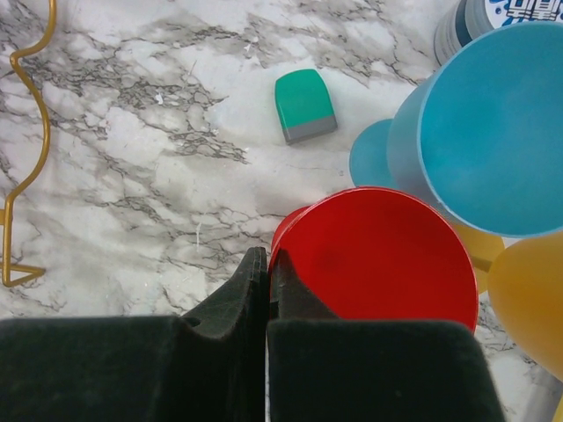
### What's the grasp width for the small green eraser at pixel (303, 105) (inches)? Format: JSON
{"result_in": 1.7}

